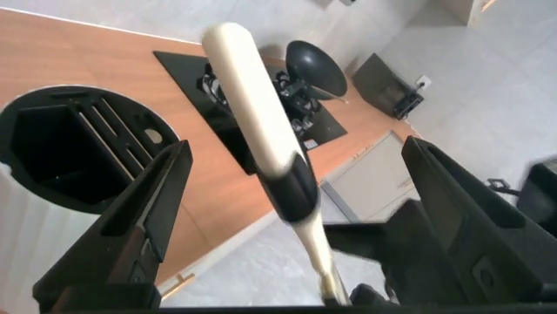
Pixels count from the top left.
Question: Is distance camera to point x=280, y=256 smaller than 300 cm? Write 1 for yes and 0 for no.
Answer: 1

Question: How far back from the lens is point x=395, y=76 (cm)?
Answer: approx. 173.1 cm

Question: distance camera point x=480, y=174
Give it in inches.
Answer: approx. 71.3 in

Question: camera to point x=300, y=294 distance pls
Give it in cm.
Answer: approx. 158.3 cm

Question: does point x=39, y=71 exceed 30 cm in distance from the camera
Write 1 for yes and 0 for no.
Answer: 1

